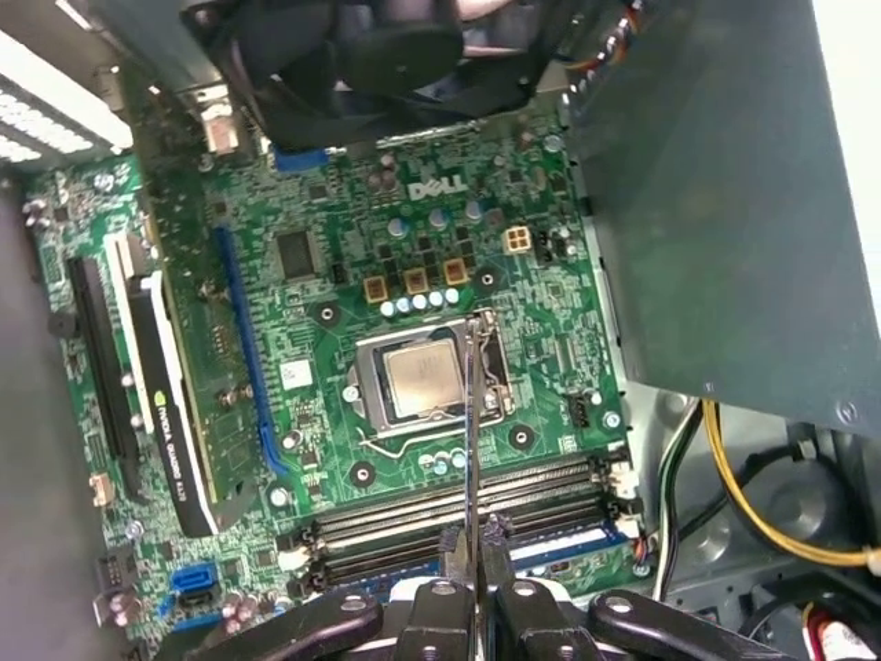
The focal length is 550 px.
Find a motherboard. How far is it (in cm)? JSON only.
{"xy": [267, 316], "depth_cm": 24.8}
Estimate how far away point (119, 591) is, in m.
0.233
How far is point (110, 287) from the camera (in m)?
0.243
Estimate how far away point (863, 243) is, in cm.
11.6
